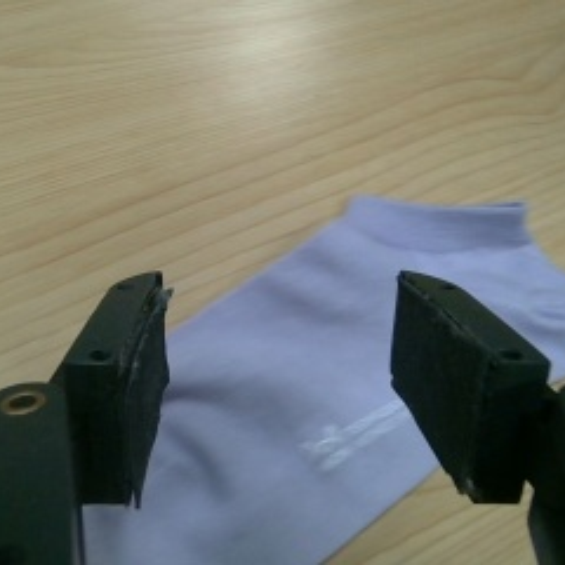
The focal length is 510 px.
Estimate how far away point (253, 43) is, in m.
0.253
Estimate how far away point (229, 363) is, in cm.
15.7
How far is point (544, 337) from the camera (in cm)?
17.1
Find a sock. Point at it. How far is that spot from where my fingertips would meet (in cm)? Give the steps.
Where the fingertips would meet: pixel (248, 260), depth ≈ 10.8 cm
Sock: pixel (293, 453), depth ≈ 14.9 cm
Ahead = object depth − fingertip depth = 14.9 − 10.8 = 4.1 cm
Right of the fingertips ≈ 1.5 cm
Down from the fingertips ≈ 5.4 cm
Distance = √(ahead² + right² + down²) = √(4.1² + 1.5² + 5.4²) = 6.9 cm
